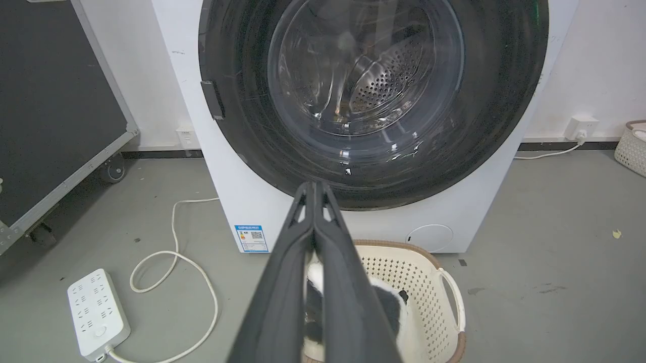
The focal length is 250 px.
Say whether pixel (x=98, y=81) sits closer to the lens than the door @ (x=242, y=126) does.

no

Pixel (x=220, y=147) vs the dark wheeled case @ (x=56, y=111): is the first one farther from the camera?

no

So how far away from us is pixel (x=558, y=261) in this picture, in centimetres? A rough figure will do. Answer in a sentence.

The z-distance from the camera to pixel (x=558, y=261) is 64 centimetres.

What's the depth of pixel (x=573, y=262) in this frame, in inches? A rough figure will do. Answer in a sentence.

Pixel (x=573, y=262) lies at roughly 25 inches from the camera.

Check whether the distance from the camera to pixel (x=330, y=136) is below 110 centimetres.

yes

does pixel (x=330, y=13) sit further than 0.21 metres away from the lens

yes

